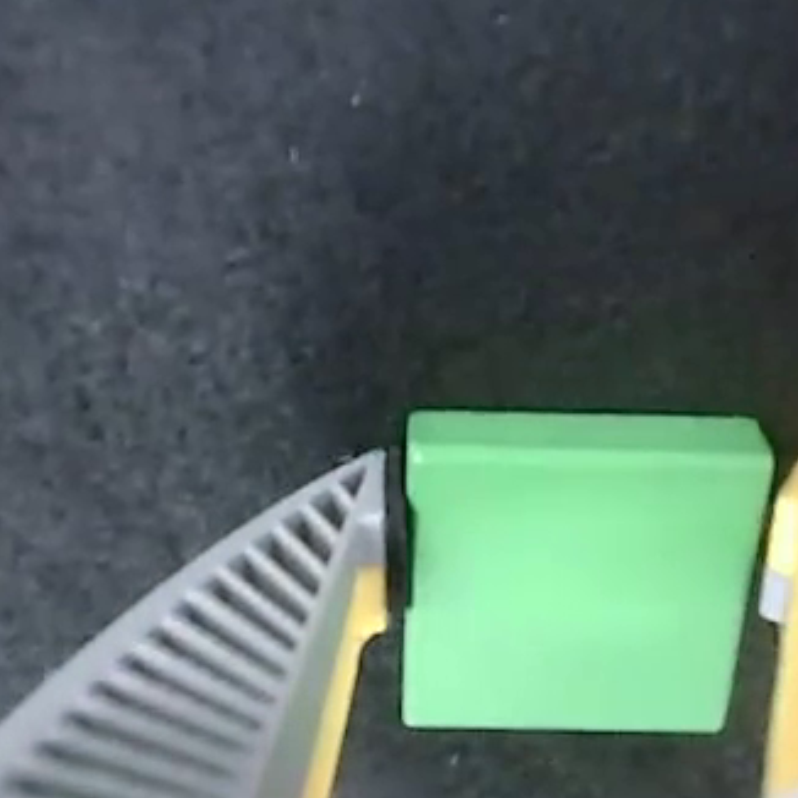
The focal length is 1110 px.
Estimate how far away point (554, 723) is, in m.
0.121
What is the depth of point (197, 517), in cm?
10.9
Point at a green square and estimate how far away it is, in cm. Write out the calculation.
Location: (586, 542)
Opposite edges: (414, 568), (749, 576)
Size in the image = sqrt((749 - 414)**2 + (576 - 568)**2) = 335 px
Physical size ~ 3.3 cm
Distance = focal length * physical size / size in the image = 1110 * 3.3 / 335 = 10.9 cm
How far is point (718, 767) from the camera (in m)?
0.125
